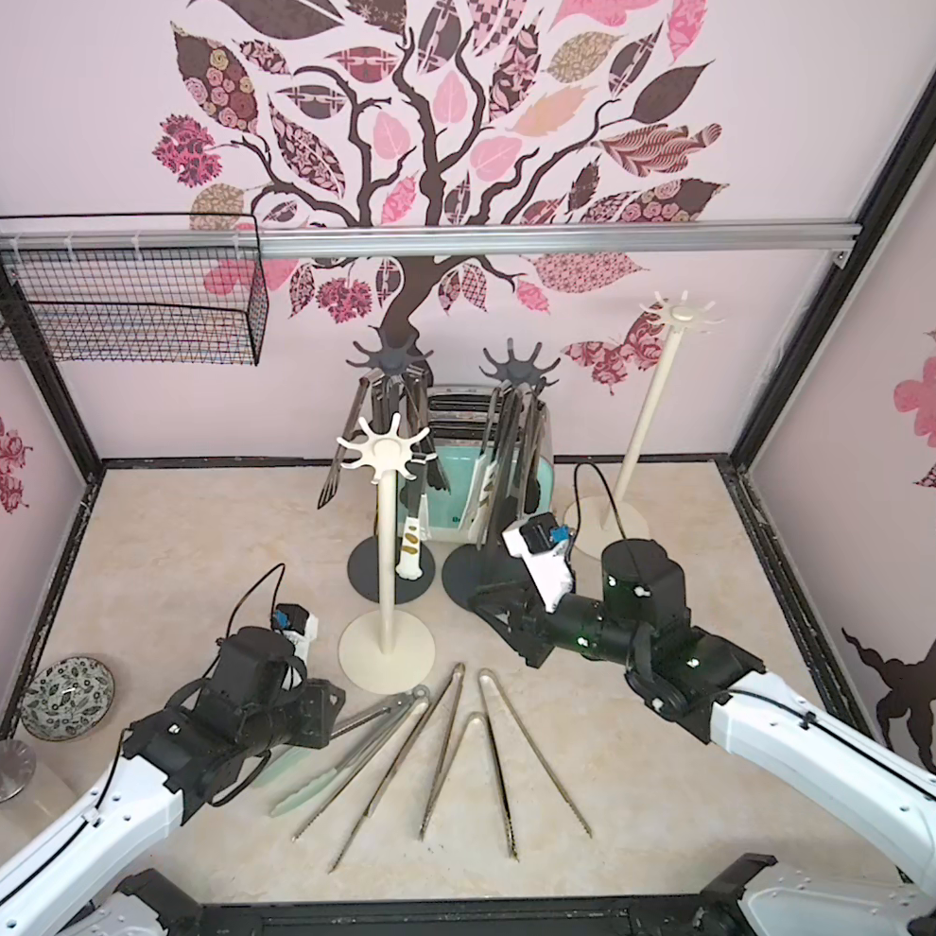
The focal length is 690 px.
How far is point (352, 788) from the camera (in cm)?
87.4
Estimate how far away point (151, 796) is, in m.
0.523
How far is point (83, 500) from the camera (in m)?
1.239
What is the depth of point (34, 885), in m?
0.455
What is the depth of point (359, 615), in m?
1.023
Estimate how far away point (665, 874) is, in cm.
81.3
